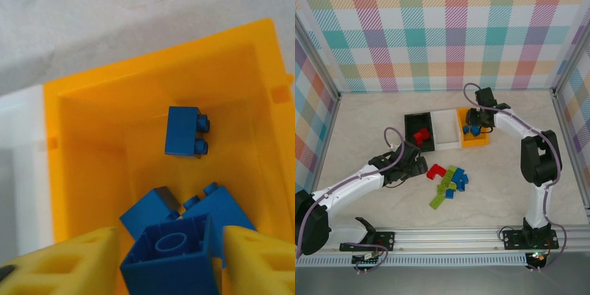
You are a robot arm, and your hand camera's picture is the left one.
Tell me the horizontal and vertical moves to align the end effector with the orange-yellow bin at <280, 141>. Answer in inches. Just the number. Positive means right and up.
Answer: (1.8, 1.2)
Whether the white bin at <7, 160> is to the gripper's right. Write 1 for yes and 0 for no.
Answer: 0
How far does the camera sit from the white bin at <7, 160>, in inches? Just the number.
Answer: 8.7
